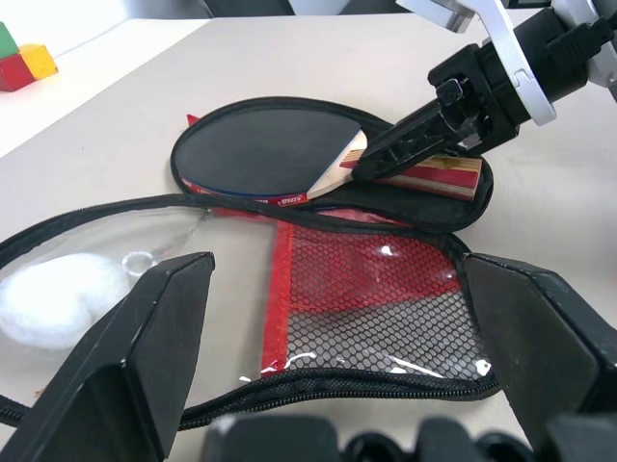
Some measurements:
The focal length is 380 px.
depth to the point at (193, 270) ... 9 cm
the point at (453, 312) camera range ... 20 cm
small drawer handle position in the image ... not visible
